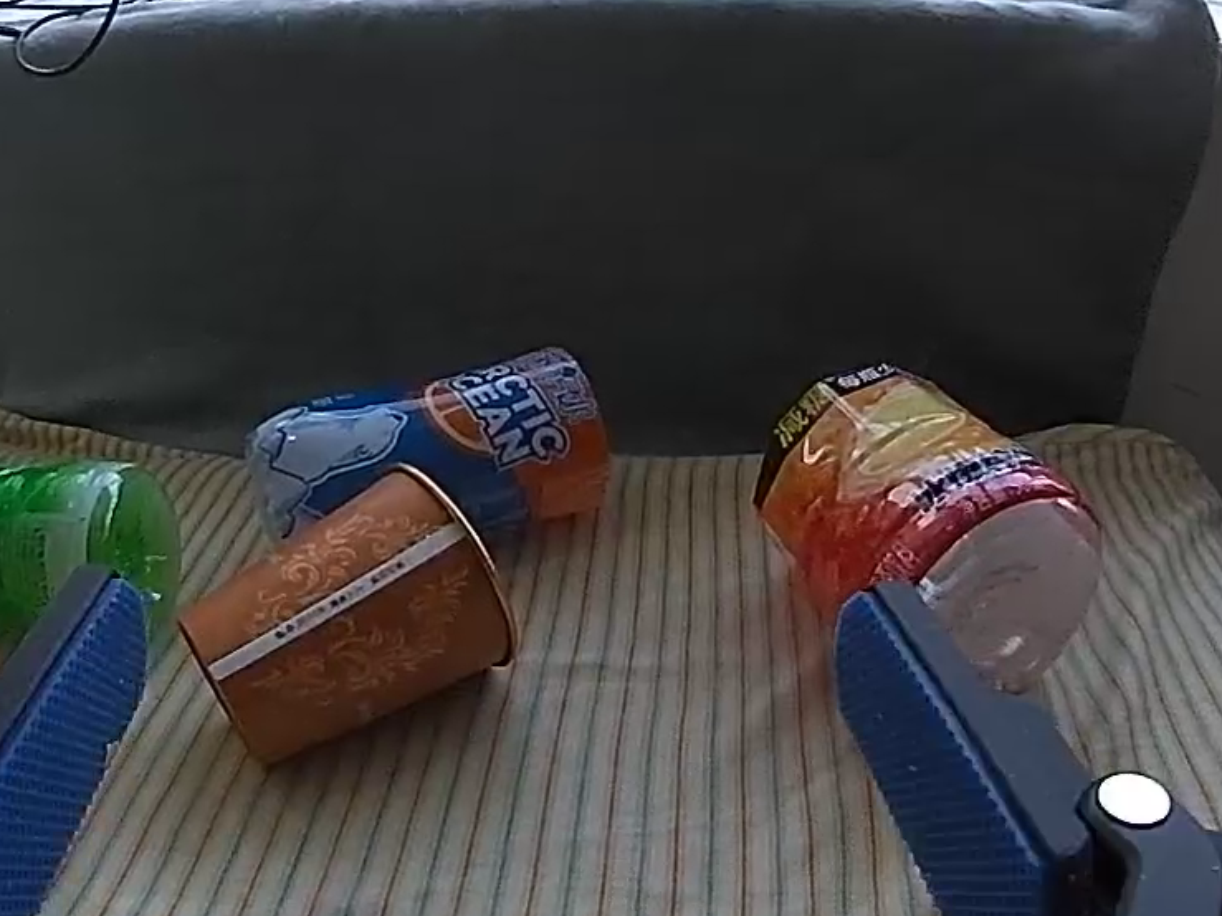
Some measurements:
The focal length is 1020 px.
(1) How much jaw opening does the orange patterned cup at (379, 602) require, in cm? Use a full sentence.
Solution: A gripper closing on the orange patterned cup at (379, 602) needs an opening of about 6.0 cm.
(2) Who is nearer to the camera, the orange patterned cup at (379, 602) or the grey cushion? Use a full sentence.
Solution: Between the grey cushion and the orange patterned cup at (379, 602), the nearer to the camera turns out to be the orange patterned cup.
